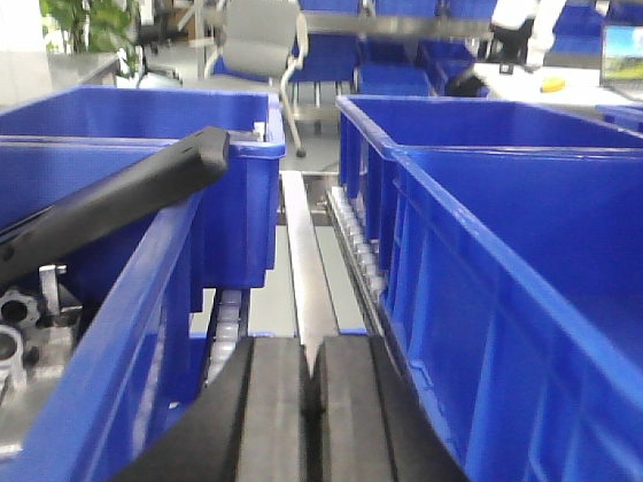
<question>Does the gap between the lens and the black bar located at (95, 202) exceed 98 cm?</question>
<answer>No.</answer>
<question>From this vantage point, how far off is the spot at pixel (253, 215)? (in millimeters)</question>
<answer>Somewhere near 576 mm.</answer>
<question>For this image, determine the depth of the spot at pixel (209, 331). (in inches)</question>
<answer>22.2 in from the camera.</answer>
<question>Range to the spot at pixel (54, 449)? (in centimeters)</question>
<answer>Its depth is about 16.5 cm.</answer>
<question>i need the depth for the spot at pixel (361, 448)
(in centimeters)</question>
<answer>Roughly 8.5 cm.</answer>
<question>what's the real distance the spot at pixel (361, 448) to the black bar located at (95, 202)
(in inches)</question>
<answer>Somewhere around 14.4 in.</answer>
